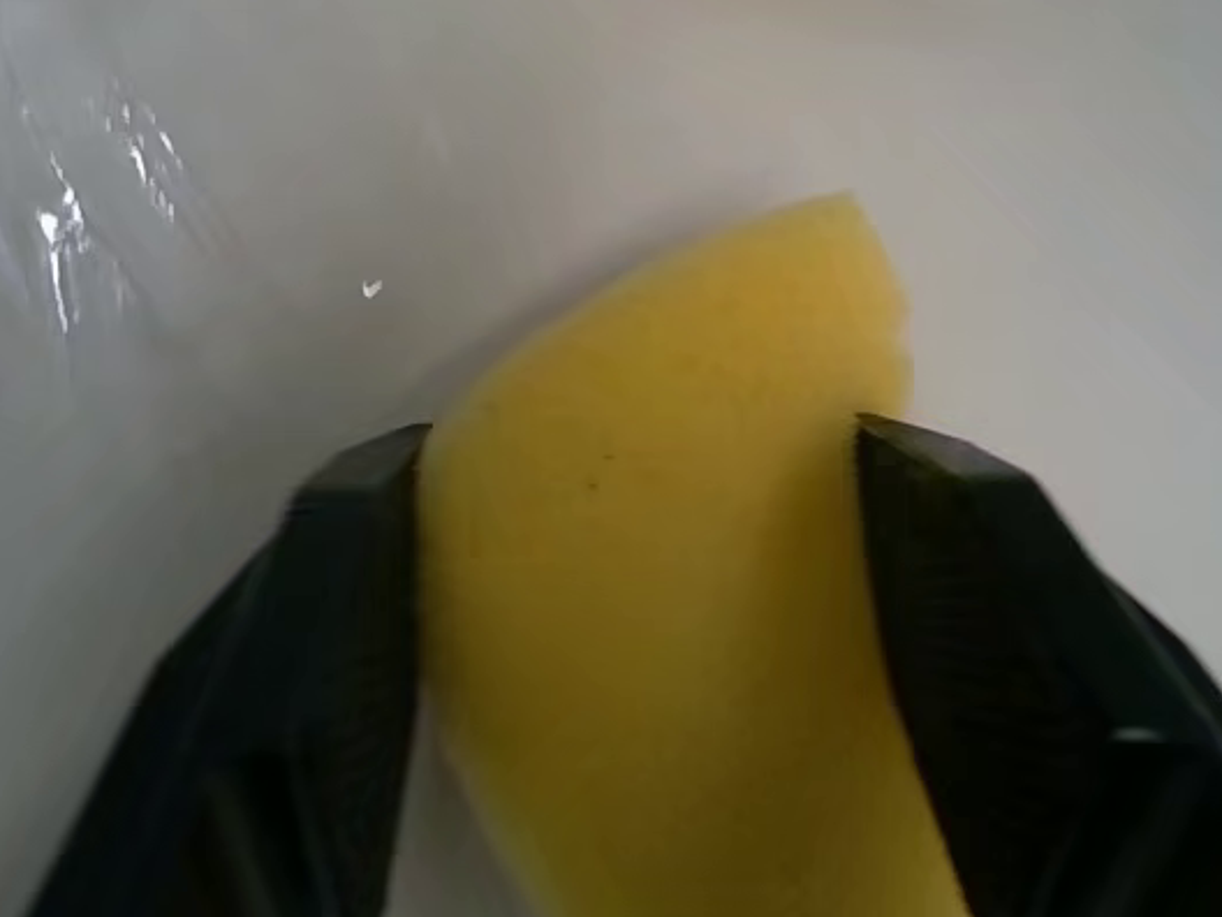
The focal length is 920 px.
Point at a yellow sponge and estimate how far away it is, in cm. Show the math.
Position in the image: (676, 737)
Edge pixels: (425, 611), (861, 565)
Span in pixels = √((861 - 425)² + (611 - 565)²) = 438 px
True span ≈ 4.2 cm
Distance from the camera = focal length × true span / span in pixels = 920 × 4.2 / 438 = 8.8 cm
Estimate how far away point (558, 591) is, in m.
0.08
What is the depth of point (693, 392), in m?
0.09
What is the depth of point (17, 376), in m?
0.10
